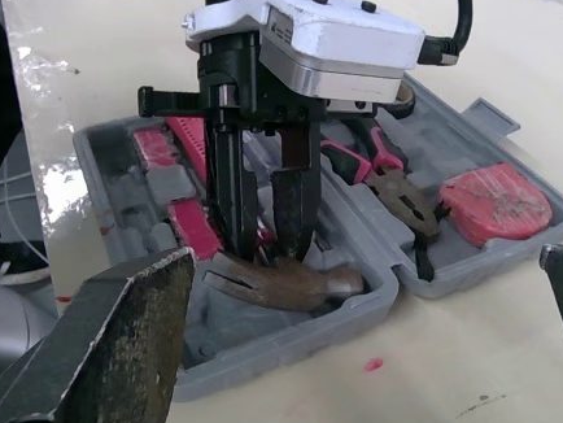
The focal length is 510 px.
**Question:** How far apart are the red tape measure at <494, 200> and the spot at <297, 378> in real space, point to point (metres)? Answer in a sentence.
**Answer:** Taking depth into account, the red tape measure at <494, 200> and the spot at <297, 378> are 0.152 meters apart.

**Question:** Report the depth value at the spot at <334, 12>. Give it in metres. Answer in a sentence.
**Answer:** The camera is separated from the spot at <334, 12> by 0.157 meters.

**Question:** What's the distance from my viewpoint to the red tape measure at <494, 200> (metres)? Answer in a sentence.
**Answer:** The distance from the camera to the red tape measure at <494, 200> is 0.279 meters.

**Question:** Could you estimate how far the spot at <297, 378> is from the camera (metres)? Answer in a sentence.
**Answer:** The distance from the camera to the spot at <297, 378> comes out to 0.216 meters.

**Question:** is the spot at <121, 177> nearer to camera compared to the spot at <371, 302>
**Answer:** No

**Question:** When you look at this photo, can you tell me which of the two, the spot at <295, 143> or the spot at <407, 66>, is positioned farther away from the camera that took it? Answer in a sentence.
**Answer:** Measured from the camera, the farther of the spot at <295, 143> and the spot at <407, 66> is the spot at <295, 143>.

